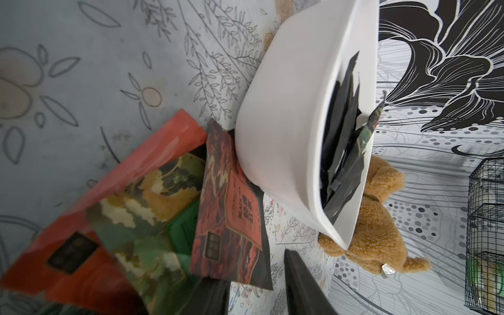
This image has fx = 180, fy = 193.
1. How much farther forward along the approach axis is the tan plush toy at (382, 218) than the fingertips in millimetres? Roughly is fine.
In the gripper's forward direction, the gap from the tips to the tan plush toy at (382, 218) measures 203 mm.
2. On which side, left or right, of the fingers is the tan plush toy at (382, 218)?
With respect to the fingers, the tan plush toy at (382, 218) is located on the right.
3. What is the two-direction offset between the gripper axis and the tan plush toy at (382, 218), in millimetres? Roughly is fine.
To line the gripper up with the tan plush toy at (382, 218) in its own frame, it should move 253 mm right and 170 mm down.
